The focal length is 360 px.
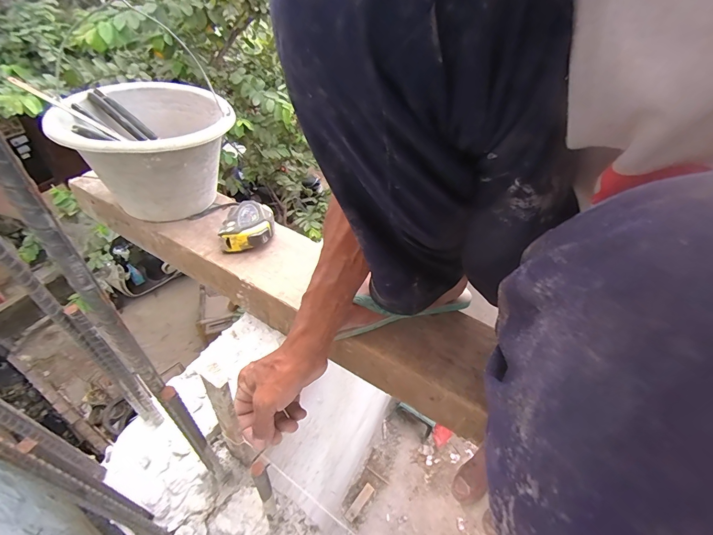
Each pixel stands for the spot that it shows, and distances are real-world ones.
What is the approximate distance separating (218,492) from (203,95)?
0.640 metres

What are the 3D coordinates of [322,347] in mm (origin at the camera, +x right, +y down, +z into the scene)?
(-40, 95, 425)

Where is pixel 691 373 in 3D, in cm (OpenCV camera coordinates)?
(4.5, 1.4, 4.8)

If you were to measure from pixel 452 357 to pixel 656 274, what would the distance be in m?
0.448

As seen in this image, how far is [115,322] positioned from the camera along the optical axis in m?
0.198

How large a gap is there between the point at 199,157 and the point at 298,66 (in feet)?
1.513

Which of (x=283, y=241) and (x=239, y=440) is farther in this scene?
(x=283, y=241)

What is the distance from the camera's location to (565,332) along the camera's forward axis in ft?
0.223

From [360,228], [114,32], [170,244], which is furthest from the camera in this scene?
[114,32]

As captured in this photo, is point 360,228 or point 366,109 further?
point 360,228

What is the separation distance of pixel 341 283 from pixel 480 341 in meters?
0.232

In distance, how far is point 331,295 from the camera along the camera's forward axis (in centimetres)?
41.2

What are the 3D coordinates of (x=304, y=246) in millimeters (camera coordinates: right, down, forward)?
(-89, -37, 615)

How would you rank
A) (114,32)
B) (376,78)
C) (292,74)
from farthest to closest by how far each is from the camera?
(114,32) → (292,74) → (376,78)

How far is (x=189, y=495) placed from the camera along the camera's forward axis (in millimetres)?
429

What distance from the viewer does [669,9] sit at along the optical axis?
0.127 metres

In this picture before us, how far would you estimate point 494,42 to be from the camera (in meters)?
0.141

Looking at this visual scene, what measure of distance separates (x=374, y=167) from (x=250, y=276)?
1.242 ft

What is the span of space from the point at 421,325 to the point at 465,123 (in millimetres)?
376

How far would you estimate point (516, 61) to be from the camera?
151 millimetres

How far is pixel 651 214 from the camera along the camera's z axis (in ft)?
0.215

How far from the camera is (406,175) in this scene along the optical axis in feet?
0.718

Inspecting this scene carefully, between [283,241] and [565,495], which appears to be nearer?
[565,495]
